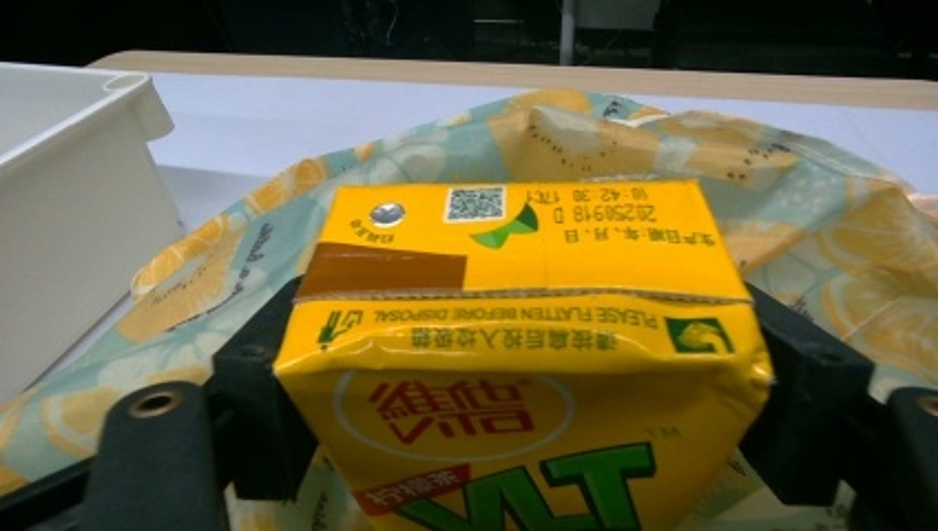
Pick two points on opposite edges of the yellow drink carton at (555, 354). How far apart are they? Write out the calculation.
Actual size ≈ 5.5 cm
Edge pixels: (279, 360), (766, 351)
Size in the image = √((766 - 279)² + (360 - 351)²) = 487 px
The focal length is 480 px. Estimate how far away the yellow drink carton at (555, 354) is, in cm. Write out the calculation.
Depth = focal length · actual size / size in the image = 480 · 5.5 / 487 = 5.4 cm
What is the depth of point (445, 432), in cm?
6.2
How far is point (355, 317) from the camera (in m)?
0.058
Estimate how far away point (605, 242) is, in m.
0.064
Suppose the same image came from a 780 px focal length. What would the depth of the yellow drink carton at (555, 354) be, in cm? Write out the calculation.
Depth = focal length · actual size / size in the image = 780 · 5.5 / 487 = 8.8 cm
